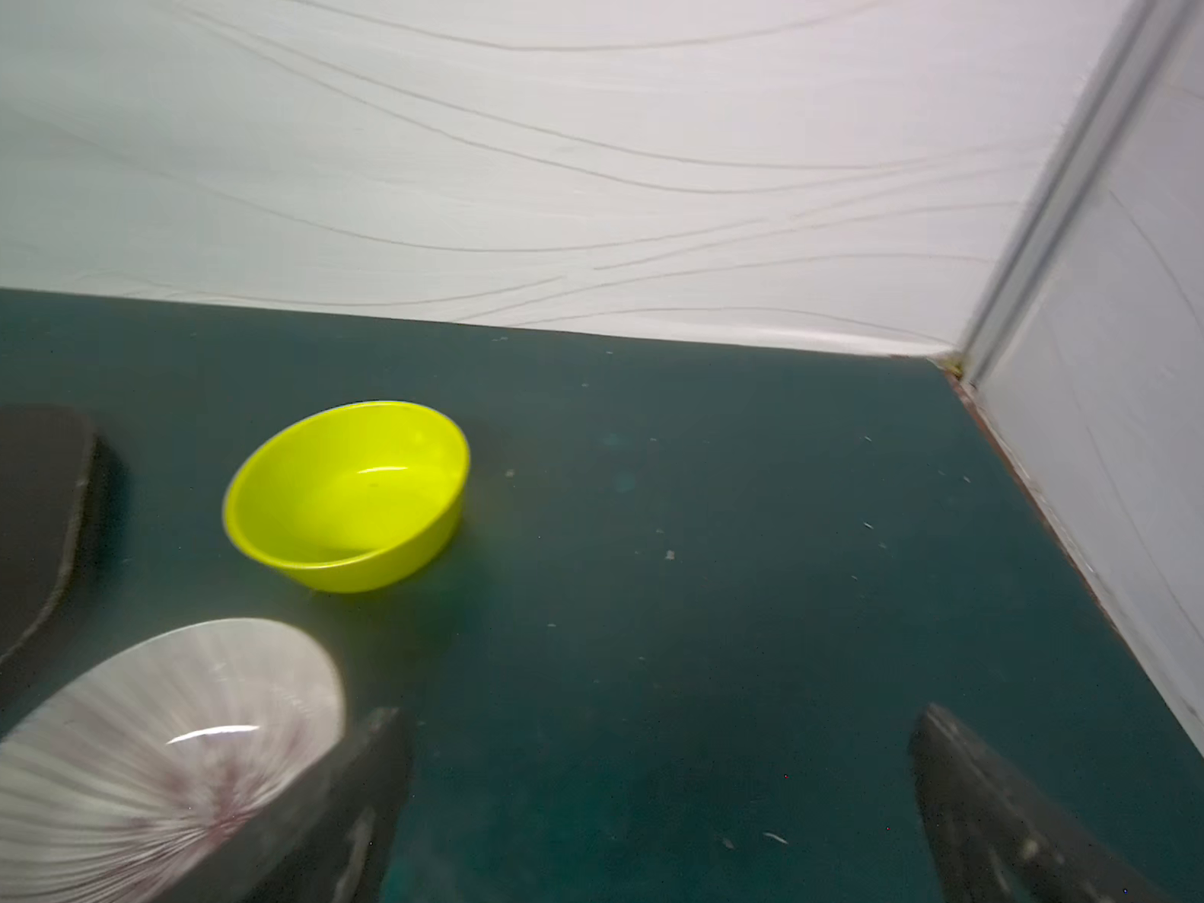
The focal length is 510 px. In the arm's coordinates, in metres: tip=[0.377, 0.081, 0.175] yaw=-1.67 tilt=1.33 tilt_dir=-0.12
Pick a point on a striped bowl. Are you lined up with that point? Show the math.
Striped bowl: pixel (160, 750)
Going straight down, the gripper lands: below the picture
Gap right in the picture ≈ -0.186 m
Gap up in the picture ≈ 0.042 m
Picture right, in the arm's axes = (cos(yaw), sin(yaw)) = (cos(-1.67), sin(-1.67)) = (-0.099, -0.995)
Picture up, in the arm's axes = (-sin(yaw), cos(yaw)) = (0.995, -0.099)
Move = gap right × picture right + gap up × picture up = -0.186 × (-0.099, -0.995) + 0.042 × (0.995, -0.099) = (0.060, 0.181) m
Goal = tip + move = (0.377, 0.081) + (0.060, 0.181) = (0.437, 0.262) m
Length of the move = √(0.060² + 0.181²) = 0.191 m
Lined up (within 0.02 m)? 0.191 ≥ 0.02, so no
